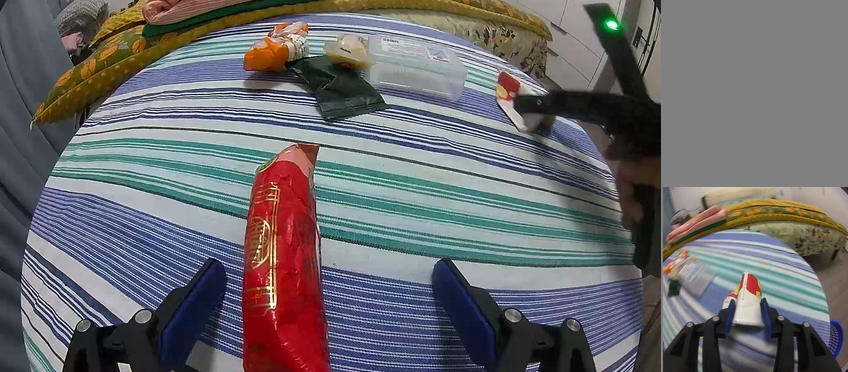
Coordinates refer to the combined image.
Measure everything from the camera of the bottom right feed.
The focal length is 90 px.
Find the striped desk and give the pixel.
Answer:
(776, 266)

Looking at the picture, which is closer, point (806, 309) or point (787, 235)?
point (806, 309)

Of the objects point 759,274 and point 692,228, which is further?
point 692,228

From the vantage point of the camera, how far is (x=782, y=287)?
14.0 cm

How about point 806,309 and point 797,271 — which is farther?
point 797,271

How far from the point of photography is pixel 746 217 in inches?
13.05

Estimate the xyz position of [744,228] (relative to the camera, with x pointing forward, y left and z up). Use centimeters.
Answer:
(35.9, 4.9, 23.9)

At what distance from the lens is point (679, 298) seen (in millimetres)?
136

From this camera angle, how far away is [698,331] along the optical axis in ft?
0.183

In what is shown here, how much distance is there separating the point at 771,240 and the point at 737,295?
0.187m

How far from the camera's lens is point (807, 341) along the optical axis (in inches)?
1.81

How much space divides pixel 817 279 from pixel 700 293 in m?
0.229

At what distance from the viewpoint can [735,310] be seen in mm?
95

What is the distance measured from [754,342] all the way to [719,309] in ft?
0.243

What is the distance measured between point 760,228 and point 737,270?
306mm

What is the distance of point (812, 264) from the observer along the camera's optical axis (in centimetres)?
75.7

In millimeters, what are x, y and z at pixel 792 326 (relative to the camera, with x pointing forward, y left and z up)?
(64, -33, -41)

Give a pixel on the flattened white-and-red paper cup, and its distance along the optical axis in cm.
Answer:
[749, 301], 10.5 cm

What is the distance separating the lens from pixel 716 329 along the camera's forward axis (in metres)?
0.061
